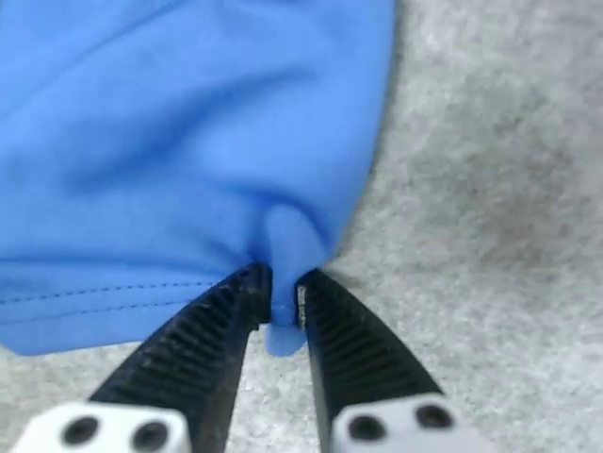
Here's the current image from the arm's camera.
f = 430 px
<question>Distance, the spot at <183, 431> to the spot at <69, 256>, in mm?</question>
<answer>69 millimetres</answer>
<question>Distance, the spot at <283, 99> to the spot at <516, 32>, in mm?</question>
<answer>50 millimetres</answer>
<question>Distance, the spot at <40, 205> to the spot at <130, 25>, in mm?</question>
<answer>52 millimetres</answer>
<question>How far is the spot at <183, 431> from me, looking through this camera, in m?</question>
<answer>0.073 metres</answer>
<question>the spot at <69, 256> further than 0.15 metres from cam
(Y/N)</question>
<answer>N</answer>
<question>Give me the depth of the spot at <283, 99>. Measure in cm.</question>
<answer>9.5 centimetres</answer>
